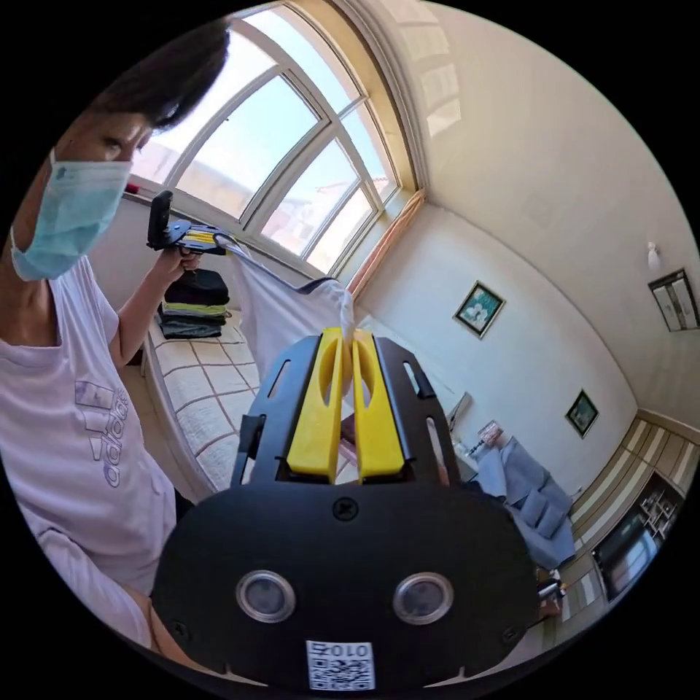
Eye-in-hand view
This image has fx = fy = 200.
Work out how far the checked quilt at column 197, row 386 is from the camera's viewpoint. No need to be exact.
72 cm
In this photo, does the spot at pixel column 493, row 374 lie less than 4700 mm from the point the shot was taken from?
yes
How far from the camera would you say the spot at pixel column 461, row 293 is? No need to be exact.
222 cm
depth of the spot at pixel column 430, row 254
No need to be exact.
233 cm
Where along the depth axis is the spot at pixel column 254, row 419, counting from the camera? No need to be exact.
7 cm
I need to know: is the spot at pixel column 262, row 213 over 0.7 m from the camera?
yes
